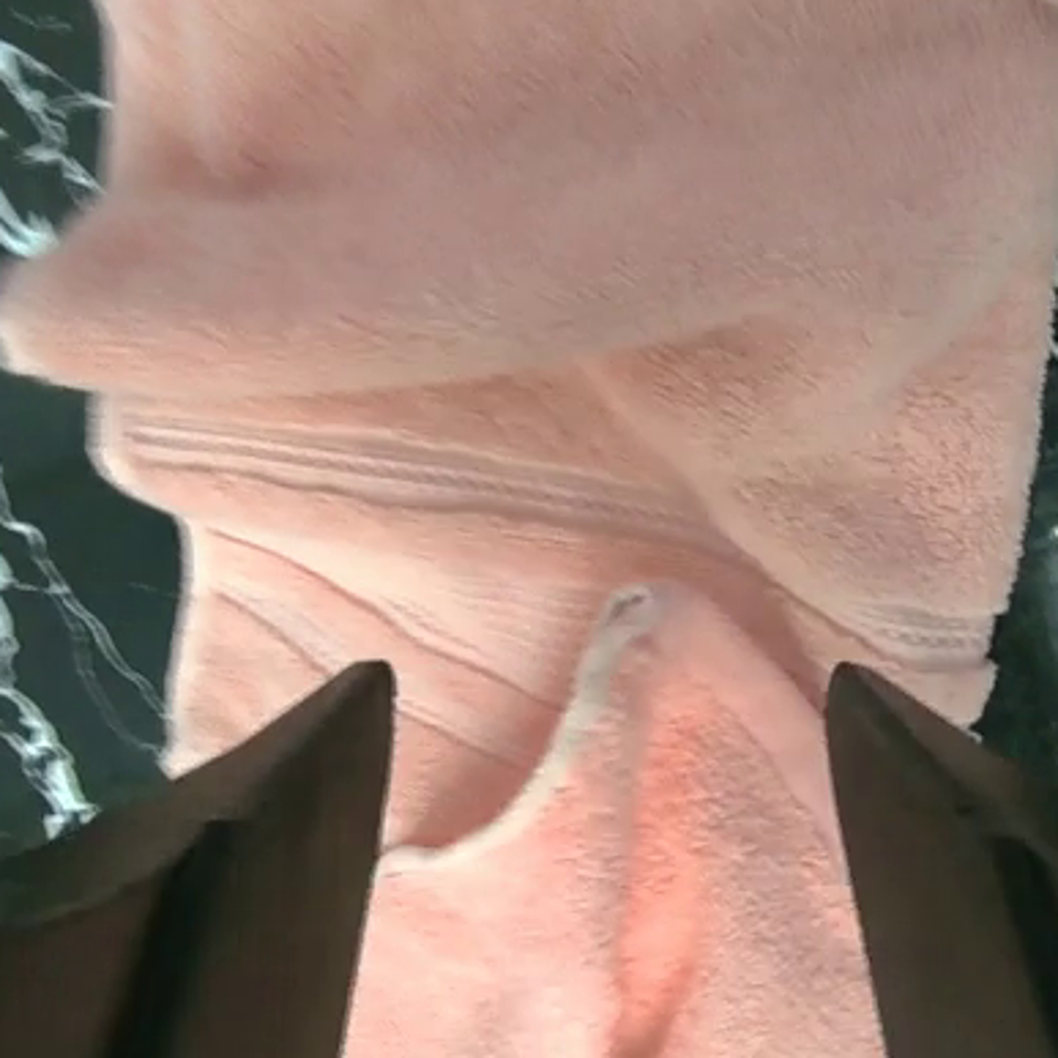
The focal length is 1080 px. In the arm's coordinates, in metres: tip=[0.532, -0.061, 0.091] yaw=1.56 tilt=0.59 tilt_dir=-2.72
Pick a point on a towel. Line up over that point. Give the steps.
Towel: at (564, 250)
Going straight down, the gripper lands at: (693, 552)
Gap right in the picture ≈ -0.018 m
Gap up in the picture ≈ 0.057 m
Picture right, in the arm's axes = (cos(yaw), sin(yaw)) = (cos(1.56), sin(1.56)) = (0.011, 1.000)
Picture up, in the arm's axes = (-sin(yaw), cos(yaw)) = (-1.000, 0.011)
Move = gap right * picture right + gap up * picture up = -0.018 * (0.011, 1.000) + 0.057 * (-1.000, 0.011) = (-0.057, -0.017) m
Target = tip + move = (0.532, -0.061) + (-0.057, -0.017) = (0.475, -0.078) m
Distance to move = sqrt((-0.057)^2 + (-0.017)^2) = 0.059 m
Lined up before moving (within 0.02 m)? 0.059 >= 0.02, so no
